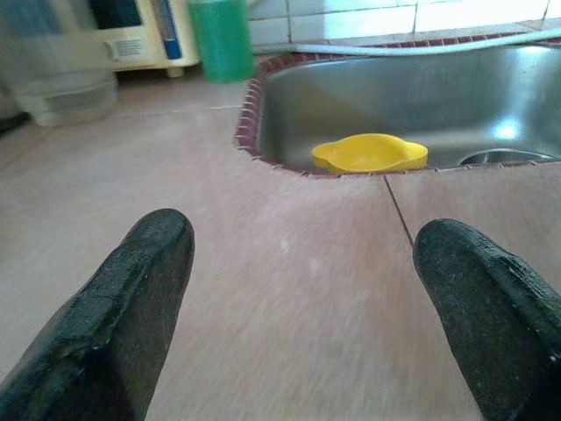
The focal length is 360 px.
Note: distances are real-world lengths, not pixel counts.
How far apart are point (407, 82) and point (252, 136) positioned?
0.991 ft

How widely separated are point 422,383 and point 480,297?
0.06 metres

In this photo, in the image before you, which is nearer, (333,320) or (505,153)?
(333,320)

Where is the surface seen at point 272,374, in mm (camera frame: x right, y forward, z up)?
(-4, 125, -59)

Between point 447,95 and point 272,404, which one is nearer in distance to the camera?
point 272,404

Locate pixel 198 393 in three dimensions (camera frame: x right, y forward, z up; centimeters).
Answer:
(-3.0, 12.2, -6.4)

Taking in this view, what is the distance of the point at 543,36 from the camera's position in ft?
1.47

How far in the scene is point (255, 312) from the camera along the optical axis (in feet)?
0.48

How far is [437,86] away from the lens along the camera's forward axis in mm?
493

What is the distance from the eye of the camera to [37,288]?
0.550 feet

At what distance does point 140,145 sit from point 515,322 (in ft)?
0.95

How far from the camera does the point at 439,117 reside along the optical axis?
0.52 m

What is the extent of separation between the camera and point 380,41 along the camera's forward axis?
501mm

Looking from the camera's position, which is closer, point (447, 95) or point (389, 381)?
point (389, 381)

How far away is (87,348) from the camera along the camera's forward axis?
2.16 inches

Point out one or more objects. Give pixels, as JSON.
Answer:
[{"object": "clear plastic jar", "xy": [67, 67]}]

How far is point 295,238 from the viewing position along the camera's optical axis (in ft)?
0.59
